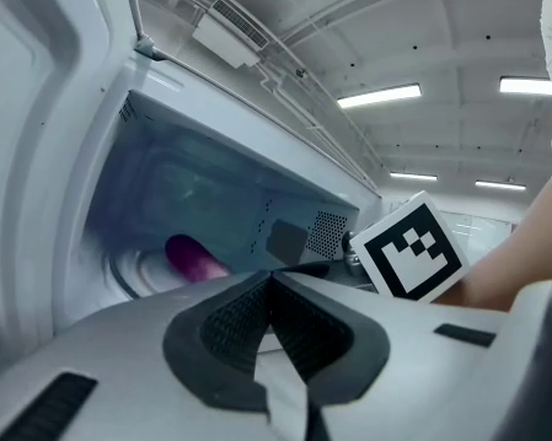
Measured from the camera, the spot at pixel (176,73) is 9.6 centimeters away.
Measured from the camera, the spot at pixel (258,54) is 195.0 centimeters away.
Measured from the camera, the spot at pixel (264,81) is 224.4 centimeters away.
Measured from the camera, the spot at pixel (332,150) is 392.7 centimeters away.
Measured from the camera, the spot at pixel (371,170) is 550.5 centimeters away.
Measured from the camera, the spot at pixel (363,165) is 508.7 centimeters away.
